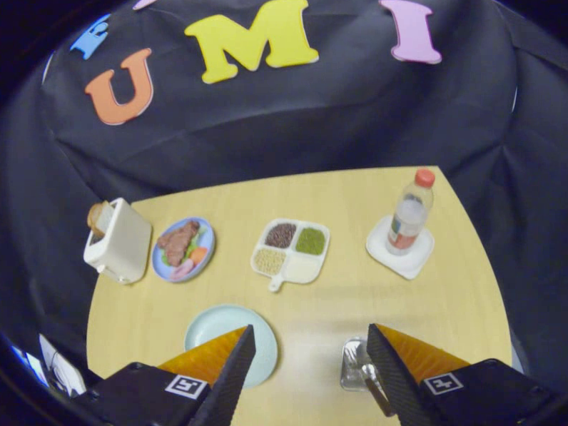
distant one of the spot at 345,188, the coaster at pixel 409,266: spot at 345,188
